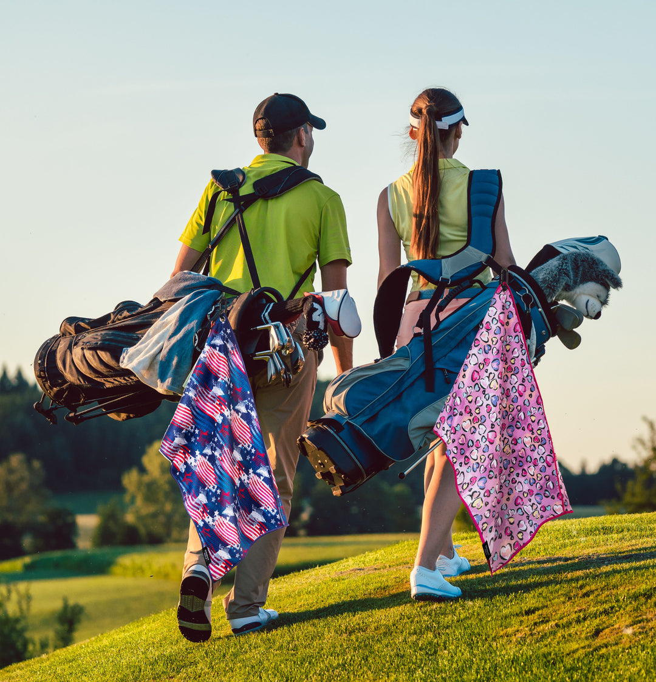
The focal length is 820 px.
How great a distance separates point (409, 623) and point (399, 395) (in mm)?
1151

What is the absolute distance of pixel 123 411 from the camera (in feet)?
14.4

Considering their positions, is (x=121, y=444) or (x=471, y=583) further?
(x=121, y=444)

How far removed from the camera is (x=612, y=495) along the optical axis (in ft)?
103

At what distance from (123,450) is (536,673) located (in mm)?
59763

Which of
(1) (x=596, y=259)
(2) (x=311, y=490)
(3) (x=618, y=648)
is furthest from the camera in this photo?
(2) (x=311, y=490)

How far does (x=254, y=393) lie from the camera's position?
4281mm

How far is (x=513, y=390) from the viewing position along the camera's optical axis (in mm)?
3727

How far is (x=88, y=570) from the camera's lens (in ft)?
183

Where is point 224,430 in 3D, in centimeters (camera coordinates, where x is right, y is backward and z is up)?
(-46, -367, -40)

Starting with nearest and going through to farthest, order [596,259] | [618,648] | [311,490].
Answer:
[618,648], [596,259], [311,490]

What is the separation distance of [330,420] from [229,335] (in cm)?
60

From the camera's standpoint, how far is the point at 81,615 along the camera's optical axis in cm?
4331

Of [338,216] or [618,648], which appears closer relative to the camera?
[618,648]

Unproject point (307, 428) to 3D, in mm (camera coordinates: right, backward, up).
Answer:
(-92, -3725, -394)

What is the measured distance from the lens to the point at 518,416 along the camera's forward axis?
3717 mm

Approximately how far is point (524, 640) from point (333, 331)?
158 centimetres

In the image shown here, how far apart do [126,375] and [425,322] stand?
1470mm

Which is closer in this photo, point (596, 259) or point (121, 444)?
point (596, 259)

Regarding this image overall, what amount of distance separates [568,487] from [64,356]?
130ft

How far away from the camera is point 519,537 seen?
370 centimetres

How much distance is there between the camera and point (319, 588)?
230 inches

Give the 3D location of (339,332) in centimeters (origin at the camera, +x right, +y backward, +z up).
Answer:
(5, -363, 4)
